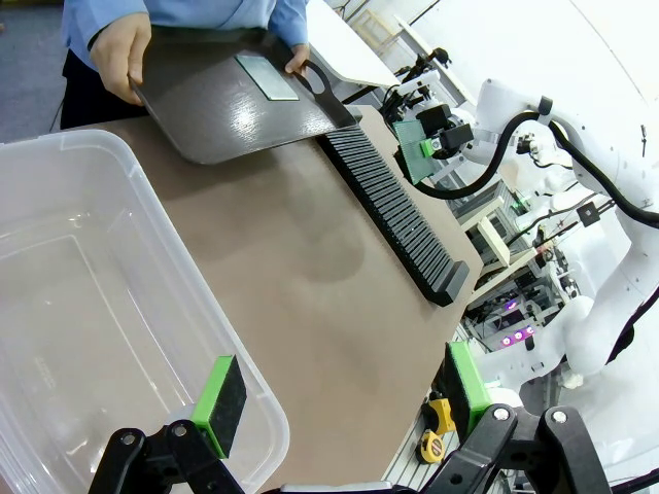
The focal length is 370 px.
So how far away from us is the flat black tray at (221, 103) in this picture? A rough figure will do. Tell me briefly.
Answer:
About 20 inches from the camera.
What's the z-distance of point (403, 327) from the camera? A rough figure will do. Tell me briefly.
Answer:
25 inches.
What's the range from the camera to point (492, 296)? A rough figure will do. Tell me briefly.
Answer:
I'd estimate 112 inches.
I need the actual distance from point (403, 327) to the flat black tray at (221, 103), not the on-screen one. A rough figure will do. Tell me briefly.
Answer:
~18 inches
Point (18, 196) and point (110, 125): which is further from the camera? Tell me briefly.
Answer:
I think point (110, 125).
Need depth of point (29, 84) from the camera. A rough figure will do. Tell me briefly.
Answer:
Depth: 46 inches.
